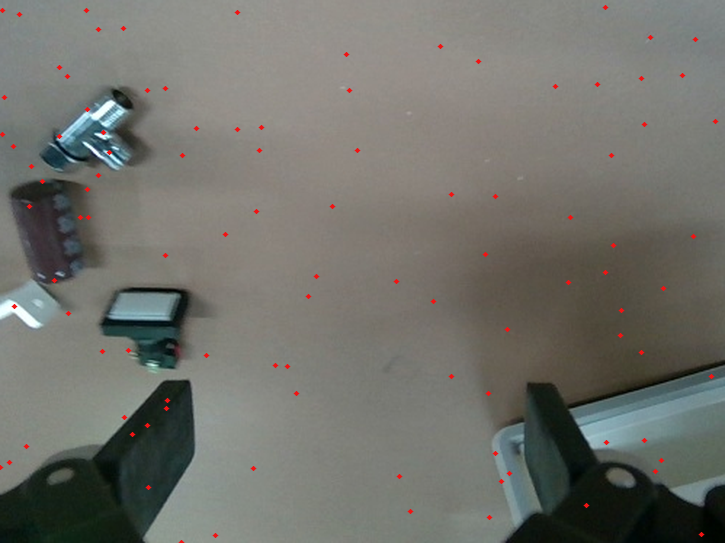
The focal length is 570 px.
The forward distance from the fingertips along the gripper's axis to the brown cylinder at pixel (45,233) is 7.1 inches.
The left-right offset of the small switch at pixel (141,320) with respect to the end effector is 6.1 inches left.
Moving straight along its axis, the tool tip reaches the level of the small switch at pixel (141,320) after 8.0 inches.
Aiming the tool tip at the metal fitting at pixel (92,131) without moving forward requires 6.4 inches left and 3.5 inches up.
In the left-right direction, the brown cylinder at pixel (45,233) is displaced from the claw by 8.0 inches left.
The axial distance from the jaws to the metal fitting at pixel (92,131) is 6.5 inches.
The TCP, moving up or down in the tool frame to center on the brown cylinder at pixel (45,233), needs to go 1.0 inches up.
